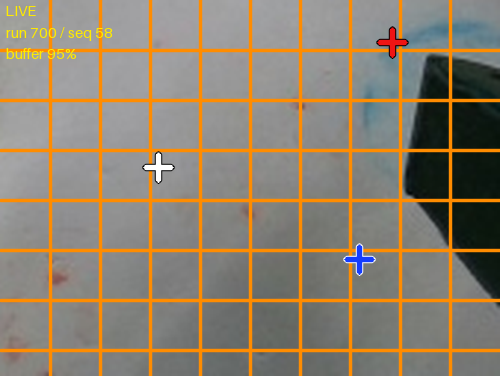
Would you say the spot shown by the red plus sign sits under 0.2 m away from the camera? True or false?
True.
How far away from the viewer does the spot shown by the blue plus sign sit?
0.136 m.
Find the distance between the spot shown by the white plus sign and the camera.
0.149 m.
